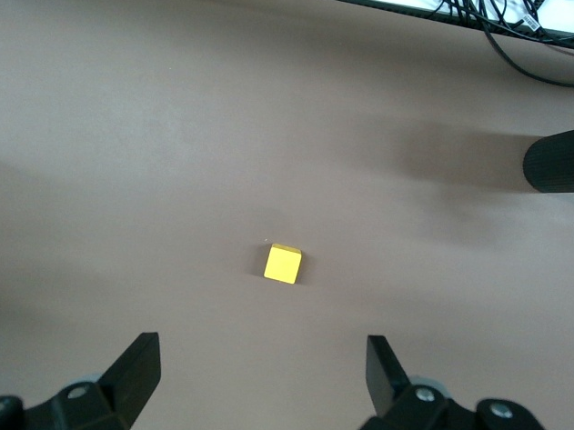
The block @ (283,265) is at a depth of 547 mm.
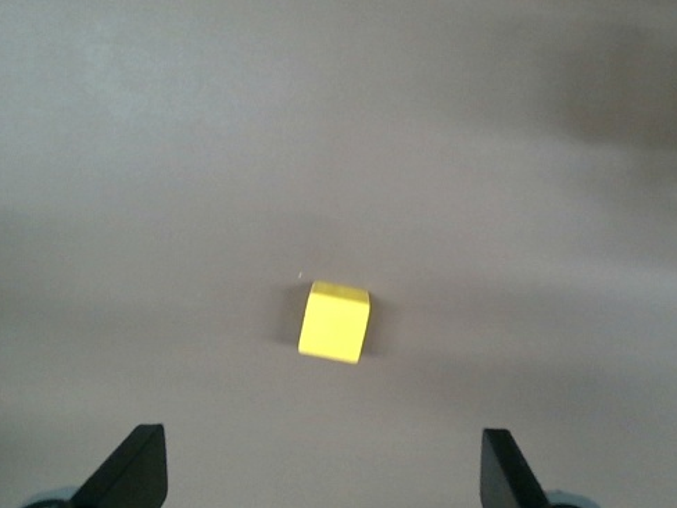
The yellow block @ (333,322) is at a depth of 424 mm.
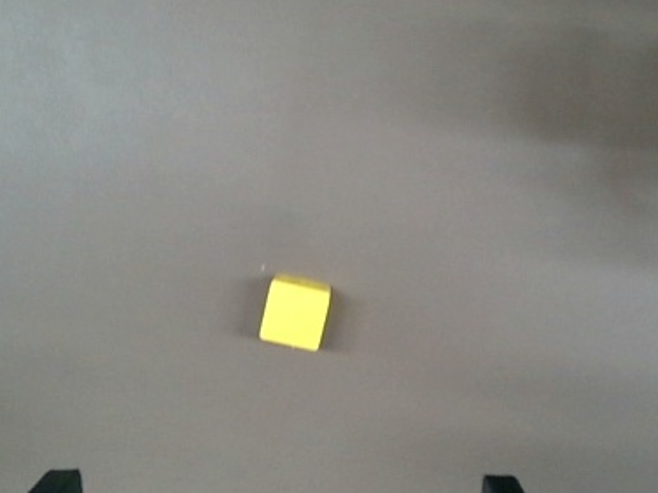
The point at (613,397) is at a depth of 604 mm.
